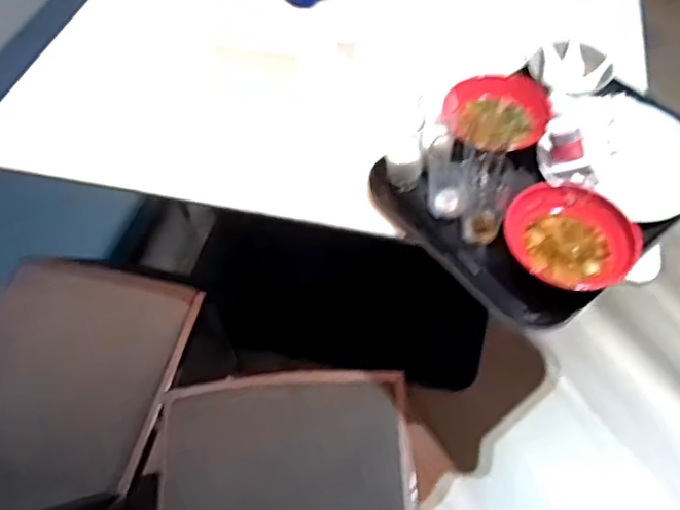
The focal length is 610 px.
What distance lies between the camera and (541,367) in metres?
1.59

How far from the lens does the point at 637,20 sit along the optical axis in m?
1.14

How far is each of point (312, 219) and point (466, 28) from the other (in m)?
0.52

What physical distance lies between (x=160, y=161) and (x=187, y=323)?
1.133 feet

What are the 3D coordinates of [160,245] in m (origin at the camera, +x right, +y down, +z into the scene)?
(-0.556, -0.042, 1.901)

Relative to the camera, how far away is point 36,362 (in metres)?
1.26

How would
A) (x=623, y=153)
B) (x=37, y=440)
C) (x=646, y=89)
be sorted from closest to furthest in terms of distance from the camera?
(x=623, y=153) < (x=646, y=89) < (x=37, y=440)

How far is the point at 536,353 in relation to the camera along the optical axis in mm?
1594

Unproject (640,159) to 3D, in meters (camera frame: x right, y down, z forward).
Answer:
(0.458, -0.151, 0.932)

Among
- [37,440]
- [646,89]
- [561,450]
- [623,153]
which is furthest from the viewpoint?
[561,450]

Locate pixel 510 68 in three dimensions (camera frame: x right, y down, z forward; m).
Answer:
(0.321, -0.356, 1.120)

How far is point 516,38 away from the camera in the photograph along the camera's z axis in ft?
3.76

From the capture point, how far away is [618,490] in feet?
4.77

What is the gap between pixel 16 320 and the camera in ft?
4.16

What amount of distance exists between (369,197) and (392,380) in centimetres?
34.9

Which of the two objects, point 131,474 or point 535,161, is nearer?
point 535,161

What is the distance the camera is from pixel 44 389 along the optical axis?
1.25m

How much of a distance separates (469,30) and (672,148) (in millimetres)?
440

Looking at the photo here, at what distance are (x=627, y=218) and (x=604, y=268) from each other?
0.268 feet

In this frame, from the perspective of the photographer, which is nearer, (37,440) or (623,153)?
(623,153)

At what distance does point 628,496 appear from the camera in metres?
1.45

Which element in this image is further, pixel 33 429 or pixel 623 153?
pixel 33 429

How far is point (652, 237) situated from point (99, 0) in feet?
4.33
